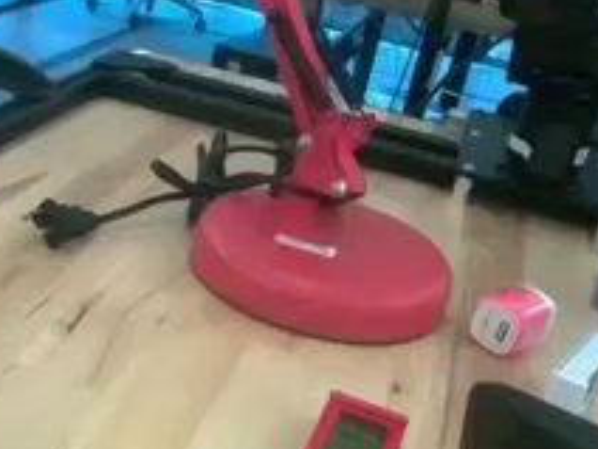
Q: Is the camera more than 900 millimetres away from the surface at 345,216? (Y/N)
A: N
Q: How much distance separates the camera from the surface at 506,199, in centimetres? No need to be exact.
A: 75 centimetres
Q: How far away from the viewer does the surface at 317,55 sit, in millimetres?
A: 531 millimetres
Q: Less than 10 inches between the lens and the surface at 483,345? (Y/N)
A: N
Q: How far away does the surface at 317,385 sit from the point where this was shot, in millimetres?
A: 436 millimetres
